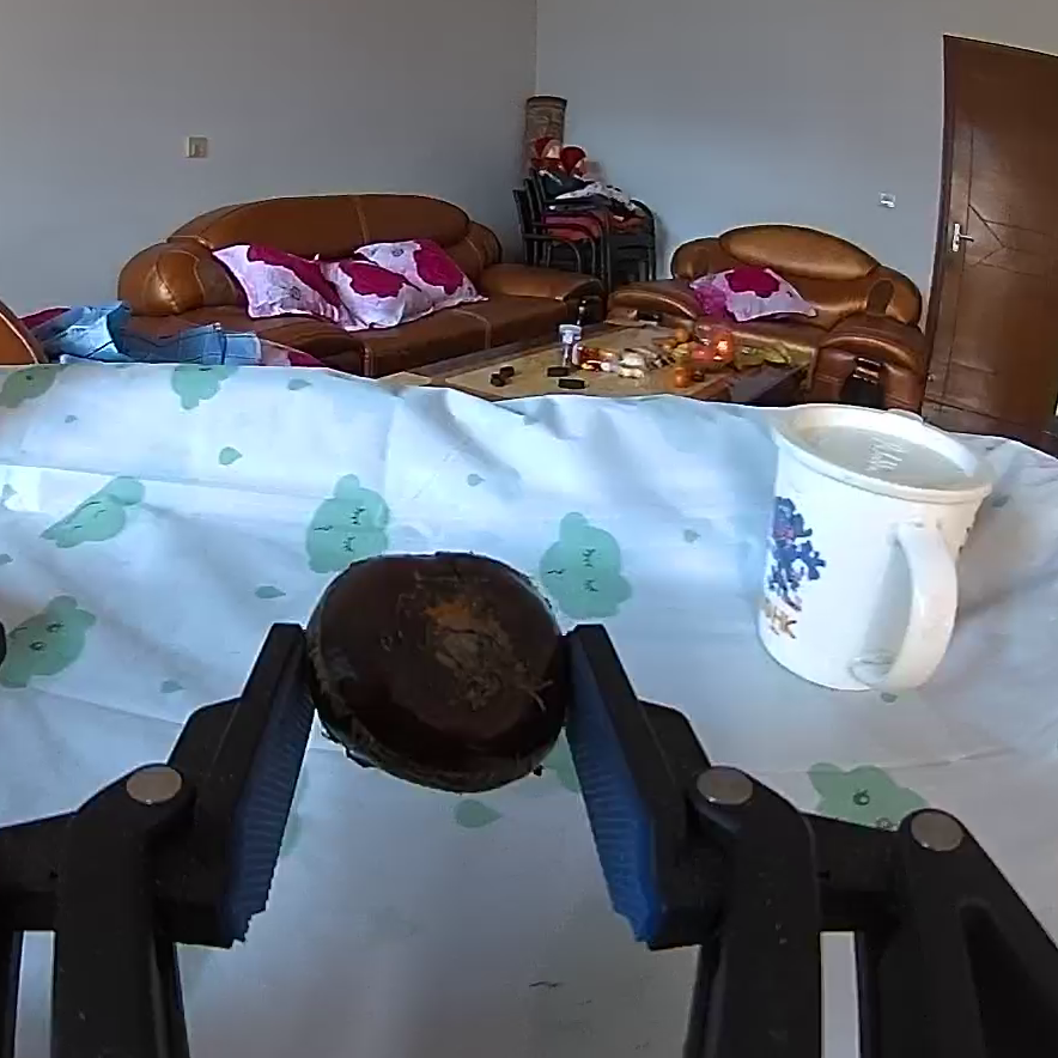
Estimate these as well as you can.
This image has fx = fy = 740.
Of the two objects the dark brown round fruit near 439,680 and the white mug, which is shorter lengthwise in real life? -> dark brown round fruit
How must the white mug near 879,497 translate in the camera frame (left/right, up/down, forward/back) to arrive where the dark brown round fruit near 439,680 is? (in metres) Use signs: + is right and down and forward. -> -0.155, 0.017, -0.121
